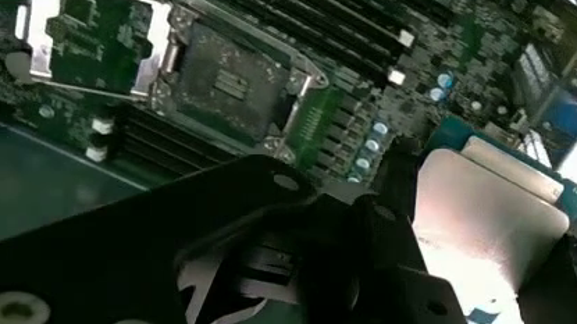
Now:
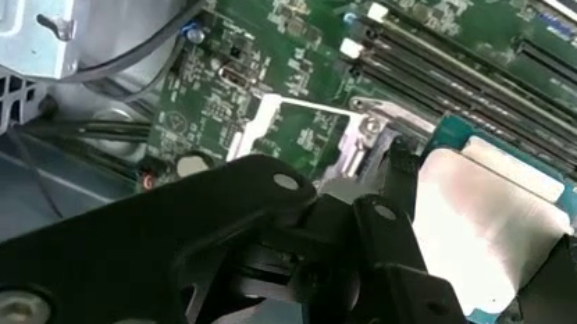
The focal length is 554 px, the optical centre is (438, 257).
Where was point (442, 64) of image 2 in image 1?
out of view
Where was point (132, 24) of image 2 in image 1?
out of view
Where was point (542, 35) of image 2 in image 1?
out of view
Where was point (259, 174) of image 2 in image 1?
on the gripper
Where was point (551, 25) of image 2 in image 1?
out of view
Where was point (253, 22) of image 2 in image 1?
out of view
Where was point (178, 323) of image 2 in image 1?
on the gripper
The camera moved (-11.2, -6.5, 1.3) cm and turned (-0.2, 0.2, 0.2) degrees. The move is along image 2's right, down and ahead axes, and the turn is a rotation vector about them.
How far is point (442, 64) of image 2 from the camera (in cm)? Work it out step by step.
In image 1: out of view, so can't triangulate
Depth ≈ 28.2 cm
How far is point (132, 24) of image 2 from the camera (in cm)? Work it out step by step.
In image 1: out of view, so can't triangulate
Depth ≈ 29.1 cm
